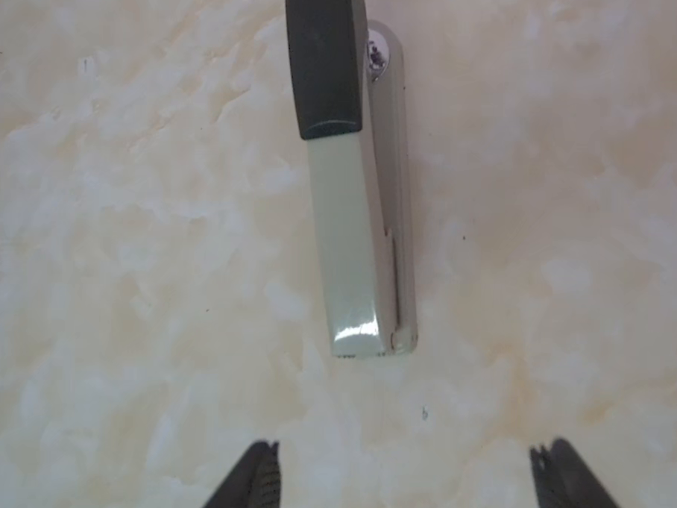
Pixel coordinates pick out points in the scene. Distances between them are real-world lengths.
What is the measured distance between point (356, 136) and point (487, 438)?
12.8 cm

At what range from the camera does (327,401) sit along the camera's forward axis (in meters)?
0.239

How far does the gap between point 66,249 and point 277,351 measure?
0.140 meters

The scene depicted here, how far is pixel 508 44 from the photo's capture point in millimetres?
222

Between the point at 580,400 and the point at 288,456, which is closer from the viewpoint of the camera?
the point at 580,400

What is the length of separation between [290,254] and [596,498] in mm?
190

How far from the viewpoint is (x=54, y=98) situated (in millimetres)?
320

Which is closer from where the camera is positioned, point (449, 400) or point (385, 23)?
point (449, 400)

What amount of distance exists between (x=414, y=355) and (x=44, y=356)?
202 millimetres

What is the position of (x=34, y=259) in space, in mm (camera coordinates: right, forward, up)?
(-167, 310, 0)

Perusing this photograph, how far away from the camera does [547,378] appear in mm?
205

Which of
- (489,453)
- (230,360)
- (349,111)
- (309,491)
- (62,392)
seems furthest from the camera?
(62,392)

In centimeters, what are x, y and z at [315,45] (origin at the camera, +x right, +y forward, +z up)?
(-0.8, 18.8, 7.6)

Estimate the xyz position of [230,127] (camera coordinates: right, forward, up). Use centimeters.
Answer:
(-5.6, 27.3, 6.5)

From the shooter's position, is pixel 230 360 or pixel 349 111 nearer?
pixel 349 111

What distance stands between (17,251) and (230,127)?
14.3 centimetres

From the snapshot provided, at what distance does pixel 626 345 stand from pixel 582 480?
5.47 inches

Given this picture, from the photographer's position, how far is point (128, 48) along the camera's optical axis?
30.5 cm

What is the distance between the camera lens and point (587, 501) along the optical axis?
0.249ft

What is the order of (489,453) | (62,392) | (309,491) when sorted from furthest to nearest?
(62,392)
(309,491)
(489,453)

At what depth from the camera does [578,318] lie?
0.202m

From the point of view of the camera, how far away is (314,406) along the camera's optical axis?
0.791 feet

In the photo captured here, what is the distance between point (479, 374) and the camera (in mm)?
215
